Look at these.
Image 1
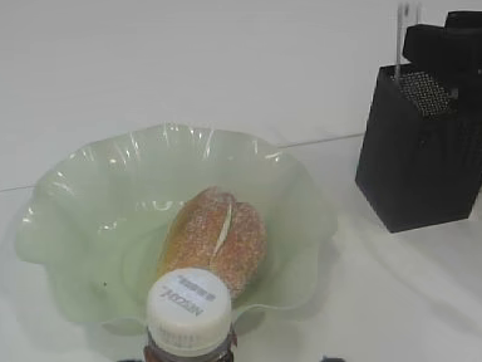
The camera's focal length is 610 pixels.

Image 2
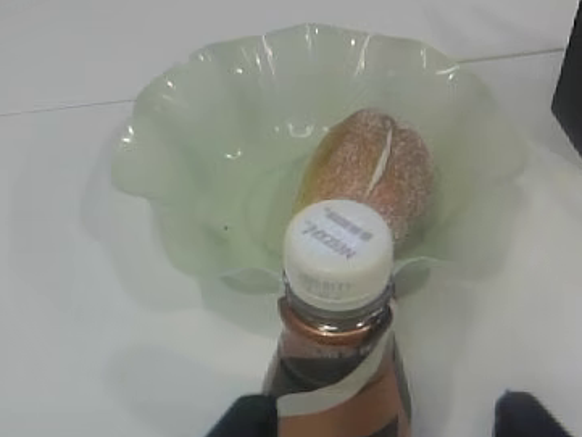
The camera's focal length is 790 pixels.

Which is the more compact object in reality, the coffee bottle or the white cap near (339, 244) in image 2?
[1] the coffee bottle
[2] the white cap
2
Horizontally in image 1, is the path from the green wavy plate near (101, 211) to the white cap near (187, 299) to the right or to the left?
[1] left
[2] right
2
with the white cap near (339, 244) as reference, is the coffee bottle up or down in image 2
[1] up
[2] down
2
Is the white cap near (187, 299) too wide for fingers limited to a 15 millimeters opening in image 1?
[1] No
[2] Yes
2
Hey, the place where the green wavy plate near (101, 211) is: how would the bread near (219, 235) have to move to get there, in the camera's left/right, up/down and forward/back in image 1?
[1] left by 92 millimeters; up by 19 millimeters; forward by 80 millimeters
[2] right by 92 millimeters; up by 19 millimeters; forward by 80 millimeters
1
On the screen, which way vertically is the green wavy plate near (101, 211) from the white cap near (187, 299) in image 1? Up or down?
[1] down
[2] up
2
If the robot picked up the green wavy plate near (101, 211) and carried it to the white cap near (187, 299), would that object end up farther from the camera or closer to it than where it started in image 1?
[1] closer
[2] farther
1
